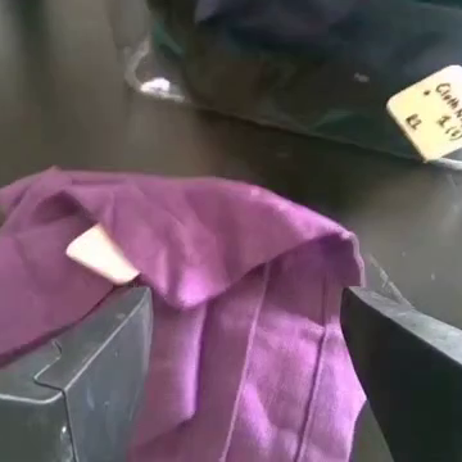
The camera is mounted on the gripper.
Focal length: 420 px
do i go right to grab the paper label at <443, 108>?
yes
How far should the hand move laterally to line up with the purple towel at <181, 295>?
2.0 centimeters left
How should the TCP move vertically in its camera image, up or down, to point straight at the dark-towel basket at <334, 64>?
up
